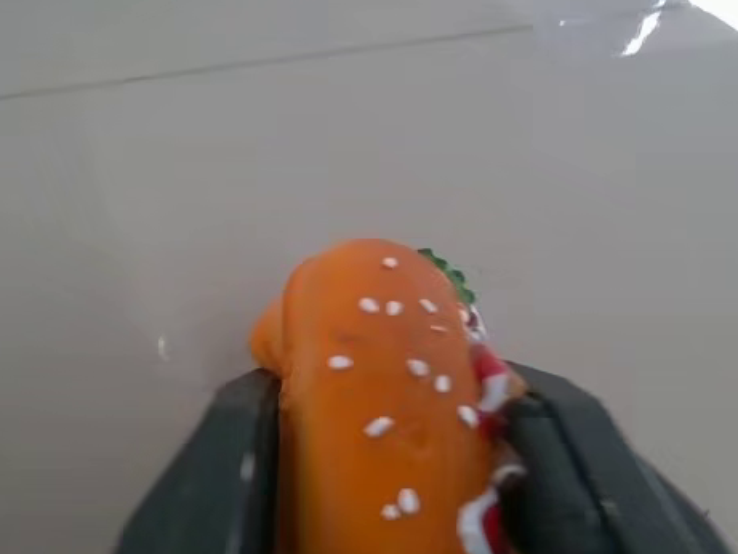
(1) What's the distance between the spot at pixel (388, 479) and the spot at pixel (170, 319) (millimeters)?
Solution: Looks like 78 mm.
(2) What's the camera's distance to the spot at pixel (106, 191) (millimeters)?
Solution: Maybe 157 mm.
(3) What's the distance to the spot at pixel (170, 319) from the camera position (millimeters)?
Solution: 131 mm, roughly.
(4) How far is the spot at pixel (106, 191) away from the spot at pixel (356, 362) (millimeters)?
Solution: I'd say 107 mm.
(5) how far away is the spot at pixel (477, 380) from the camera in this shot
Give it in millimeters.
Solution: Approximately 83 mm.
